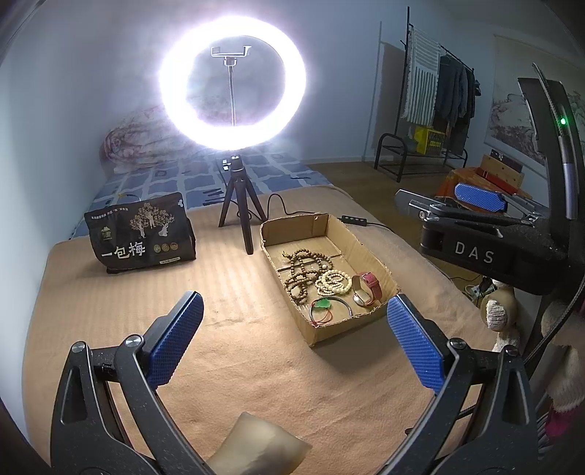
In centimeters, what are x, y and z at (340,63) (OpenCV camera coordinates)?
(40.0, -142.5, 150.0)

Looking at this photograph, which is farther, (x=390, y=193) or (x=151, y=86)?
(x=390, y=193)

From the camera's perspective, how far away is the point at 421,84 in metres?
1.446

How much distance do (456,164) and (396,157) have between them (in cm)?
116.3

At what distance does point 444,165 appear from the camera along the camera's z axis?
2459 mm

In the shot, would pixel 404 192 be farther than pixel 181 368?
No

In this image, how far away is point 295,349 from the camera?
0.301 m

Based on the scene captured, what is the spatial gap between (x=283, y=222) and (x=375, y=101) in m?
2.020

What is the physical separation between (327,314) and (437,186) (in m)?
2.068

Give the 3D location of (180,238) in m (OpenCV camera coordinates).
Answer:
(-0.224, 0.016, 0.407)

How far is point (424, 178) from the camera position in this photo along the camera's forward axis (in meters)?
1.923

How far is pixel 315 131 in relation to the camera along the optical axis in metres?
1.821

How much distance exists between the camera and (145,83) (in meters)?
0.870

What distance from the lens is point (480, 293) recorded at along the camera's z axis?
0.718 meters

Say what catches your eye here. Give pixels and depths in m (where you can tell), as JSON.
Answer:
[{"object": "red-strapped watch", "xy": [369, 289]}, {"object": "small tripod", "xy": [245, 213], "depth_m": 0.465}, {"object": "brown bead string", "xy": [304, 272]}, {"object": "silver bangle", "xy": [346, 305]}, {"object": "black snack bag", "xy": [141, 234], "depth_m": 0.378}, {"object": "shallow cardboard box", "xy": [377, 258]}]

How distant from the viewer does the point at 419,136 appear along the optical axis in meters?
1.809

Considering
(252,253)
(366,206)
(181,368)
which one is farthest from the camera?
(366,206)

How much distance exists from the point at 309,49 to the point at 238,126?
5.194 ft
